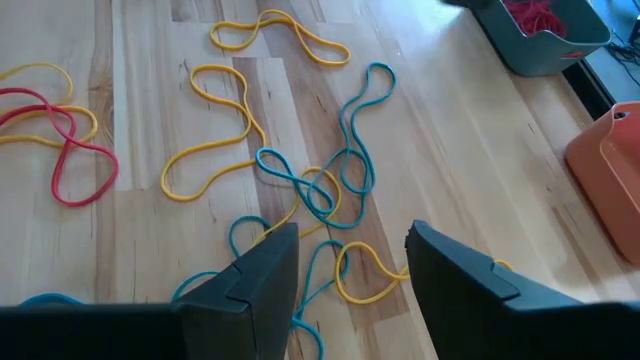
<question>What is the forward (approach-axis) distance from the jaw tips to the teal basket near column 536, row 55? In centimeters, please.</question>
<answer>Approximately 27.9 cm.</answer>
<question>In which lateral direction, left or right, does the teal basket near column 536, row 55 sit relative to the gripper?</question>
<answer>Pretty sure it's right.</answer>
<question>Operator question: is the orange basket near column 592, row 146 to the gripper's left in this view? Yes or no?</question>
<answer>no</answer>
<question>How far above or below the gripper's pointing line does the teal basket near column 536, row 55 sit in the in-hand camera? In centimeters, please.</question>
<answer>The teal basket near column 536, row 55 is 5.9 cm up.</answer>
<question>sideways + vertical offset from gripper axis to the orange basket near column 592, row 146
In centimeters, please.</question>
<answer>It's 24.0 cm right and 2.1 cm down.</answer>
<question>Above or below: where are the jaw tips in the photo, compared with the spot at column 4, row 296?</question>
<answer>In the photo, the jaw tips are above the spot at column 4, row 296.</answer>
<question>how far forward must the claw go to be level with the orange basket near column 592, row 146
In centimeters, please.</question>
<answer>20.0 cm forward.</answer>
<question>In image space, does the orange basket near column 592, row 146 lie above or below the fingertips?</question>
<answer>The orange basket near column 592, row 146 appears above the fingertips in the photo.</answer>
